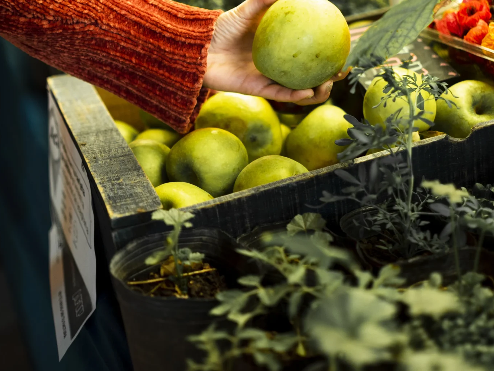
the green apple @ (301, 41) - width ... 7.8 cm
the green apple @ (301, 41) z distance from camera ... 78.5 cm
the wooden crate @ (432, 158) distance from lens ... 73.6 cm
